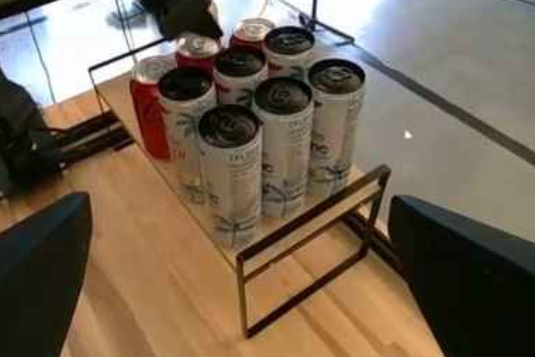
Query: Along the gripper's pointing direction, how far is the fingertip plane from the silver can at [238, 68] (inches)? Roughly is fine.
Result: Estimated 14in.
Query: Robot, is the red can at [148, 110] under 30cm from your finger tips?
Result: no
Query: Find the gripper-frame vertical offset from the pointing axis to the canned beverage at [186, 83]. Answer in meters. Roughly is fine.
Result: The gripper's vertical error to the canned beverage at [186, 83], expressed in its own frame, is 0.06m down.
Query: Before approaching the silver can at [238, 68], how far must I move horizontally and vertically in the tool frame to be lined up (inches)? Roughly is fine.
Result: To center the silver can at [238, 68] on the tool axis, the gripper moves 1in right and 2in down.
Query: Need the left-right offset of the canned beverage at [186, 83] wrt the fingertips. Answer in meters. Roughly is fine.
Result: 0.03m left to line up with the canned beverage at [186, 83].
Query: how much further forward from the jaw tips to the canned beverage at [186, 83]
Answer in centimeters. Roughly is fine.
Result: 34cm forward.
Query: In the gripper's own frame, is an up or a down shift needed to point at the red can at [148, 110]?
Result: In gripper coordinates, pointing straight at the red can at [148, 110] requires the gripper to move down.
